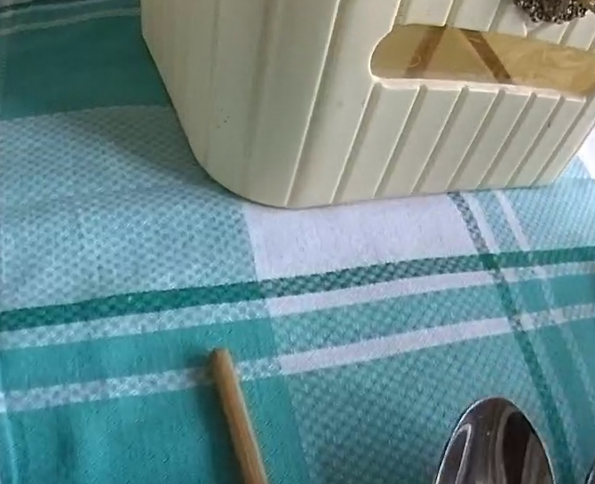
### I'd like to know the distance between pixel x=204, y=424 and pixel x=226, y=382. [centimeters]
approx. 1.1cm

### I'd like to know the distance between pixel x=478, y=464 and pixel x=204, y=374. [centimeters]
approx. 6.9cm

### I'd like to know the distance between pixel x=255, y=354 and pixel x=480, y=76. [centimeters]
approx. 10.1cm

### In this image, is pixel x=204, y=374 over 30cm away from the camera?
nope

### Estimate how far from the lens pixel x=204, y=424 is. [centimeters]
approx. 12.3cm

